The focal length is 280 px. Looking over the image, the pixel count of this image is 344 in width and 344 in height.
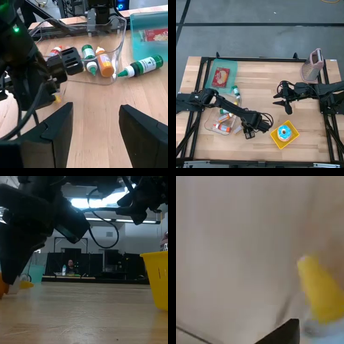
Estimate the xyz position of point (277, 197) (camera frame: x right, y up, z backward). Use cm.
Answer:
(0.7, 2.4, -10.8)

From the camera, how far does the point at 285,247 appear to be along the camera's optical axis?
11.8 cm

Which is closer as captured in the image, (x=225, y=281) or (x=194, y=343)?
(x=225, y=281)

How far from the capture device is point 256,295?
0.441 ft

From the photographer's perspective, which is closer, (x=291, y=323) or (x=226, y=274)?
(x=291, y=323)

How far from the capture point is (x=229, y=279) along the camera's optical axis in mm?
134

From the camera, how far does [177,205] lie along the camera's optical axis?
0.123 meters

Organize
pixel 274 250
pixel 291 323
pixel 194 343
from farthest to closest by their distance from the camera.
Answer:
1. pixel 194 343
2. pixel 274 250
3. pixel 291 323

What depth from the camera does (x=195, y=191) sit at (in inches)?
4.64

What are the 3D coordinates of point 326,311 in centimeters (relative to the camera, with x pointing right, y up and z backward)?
(2.7, -2.1, -10.7)

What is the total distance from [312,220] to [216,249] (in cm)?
4.5

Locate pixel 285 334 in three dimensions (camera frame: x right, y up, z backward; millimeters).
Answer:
(8, -24, -89)

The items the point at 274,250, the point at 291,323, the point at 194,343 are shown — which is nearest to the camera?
the point at 291,323

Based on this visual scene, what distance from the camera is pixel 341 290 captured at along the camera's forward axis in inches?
4.35

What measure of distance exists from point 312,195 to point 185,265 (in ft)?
0.223

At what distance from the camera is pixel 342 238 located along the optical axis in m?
0.108

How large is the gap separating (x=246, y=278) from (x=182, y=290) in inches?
1.39

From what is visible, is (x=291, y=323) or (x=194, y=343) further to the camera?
(x=194, y=343)

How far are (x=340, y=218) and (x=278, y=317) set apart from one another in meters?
0.060

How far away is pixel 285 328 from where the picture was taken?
0.095 meters

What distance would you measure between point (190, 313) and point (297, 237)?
0.242 feet

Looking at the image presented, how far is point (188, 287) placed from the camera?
0.143m
